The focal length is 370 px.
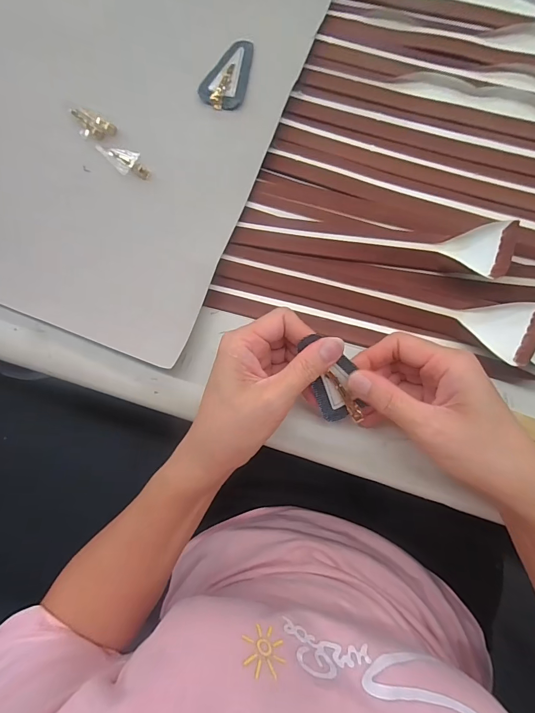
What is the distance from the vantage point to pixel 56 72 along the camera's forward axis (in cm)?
35.1

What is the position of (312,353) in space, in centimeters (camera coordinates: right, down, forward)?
(3.0, -0.2, 24.6)

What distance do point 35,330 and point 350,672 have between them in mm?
357

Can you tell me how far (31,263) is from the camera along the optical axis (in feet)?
1.05

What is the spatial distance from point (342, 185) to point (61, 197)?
24.7 cm

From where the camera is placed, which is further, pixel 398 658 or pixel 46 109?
pixel 46 109

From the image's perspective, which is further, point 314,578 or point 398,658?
point 314,578

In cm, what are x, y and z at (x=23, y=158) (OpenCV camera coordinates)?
(-22.0, -17.9, 33.3)

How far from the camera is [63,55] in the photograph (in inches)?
14.03

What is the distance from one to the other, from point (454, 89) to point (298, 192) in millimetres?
158

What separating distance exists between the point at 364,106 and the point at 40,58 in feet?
1.02

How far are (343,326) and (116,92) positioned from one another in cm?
30.6

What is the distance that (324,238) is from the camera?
31.4cm

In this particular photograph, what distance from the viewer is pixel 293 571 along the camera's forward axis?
1.166ft

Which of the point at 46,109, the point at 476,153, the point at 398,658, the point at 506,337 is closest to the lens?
the point at 398,658

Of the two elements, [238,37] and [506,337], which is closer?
[506,337]

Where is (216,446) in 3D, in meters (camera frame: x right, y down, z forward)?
(-0.032, 0.057, 0.233)

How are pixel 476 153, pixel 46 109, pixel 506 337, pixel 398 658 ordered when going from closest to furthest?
pixel 398 658, pixel 506 337, pixel 476 153, pixel 46 109

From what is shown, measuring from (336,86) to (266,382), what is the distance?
28.0cm

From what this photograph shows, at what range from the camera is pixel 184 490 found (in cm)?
24.4

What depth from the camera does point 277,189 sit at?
1.048 feet

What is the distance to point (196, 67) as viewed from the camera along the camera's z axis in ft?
1.12

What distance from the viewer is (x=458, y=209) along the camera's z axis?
300mm
